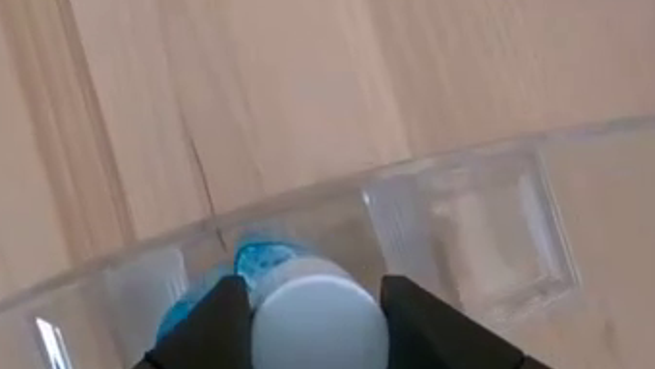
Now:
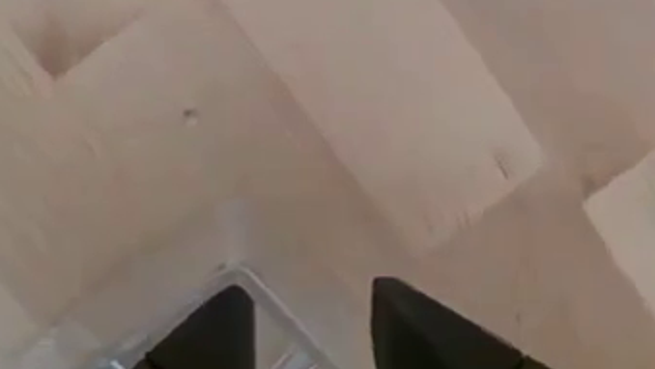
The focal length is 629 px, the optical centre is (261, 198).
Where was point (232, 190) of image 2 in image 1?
[596, 40]
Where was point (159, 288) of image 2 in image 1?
[505, 97]
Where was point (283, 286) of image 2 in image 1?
[606, 135]
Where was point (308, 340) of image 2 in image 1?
[609, 189]
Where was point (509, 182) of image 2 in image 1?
out of view
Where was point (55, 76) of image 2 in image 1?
out of view
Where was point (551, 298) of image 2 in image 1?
out of view
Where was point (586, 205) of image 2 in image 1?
out of view
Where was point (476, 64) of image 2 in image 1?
out of view
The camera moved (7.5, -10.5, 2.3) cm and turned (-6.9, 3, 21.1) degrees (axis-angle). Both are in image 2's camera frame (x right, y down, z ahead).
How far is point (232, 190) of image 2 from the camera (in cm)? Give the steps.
In image 1: (596, 40)
Lens distortion: small
Without the rotation = (596, 40) rotated by (6.9, -3, -21.1) degrees = (476, -146)
Shift in y = -146 - 190 = -336 px
Pixels from centre = -146 - 198 = -344 px
Depth = (focal length * move down - pixels from centre * move ahead) / shift = (629 * (-10.5) - (-344) * 2.3) / (-336) = (-6604.5 - (-791.2)) / (-336) = -5813.3 / (-336) = 17.3 cm
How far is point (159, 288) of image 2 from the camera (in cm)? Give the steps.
In image 1: (505, 97)
Lens distortion: small
Without the rotation = (505, 97) rotated by (6.9, -3, -21.1) degrees = (409, -56)
Shift in y = -56 - 288 = -344 px
Pixels from centre = -56 - 198 = -254 px
Depth = (focal length * move down - pixels from centre * move ahead) / shift = (629 * (-10.5) - (-254) * 2.3) / (-344) = (-6604.5 - (-584.2)) / (-344) = -6020.3 / (-344) = 17.5 cm
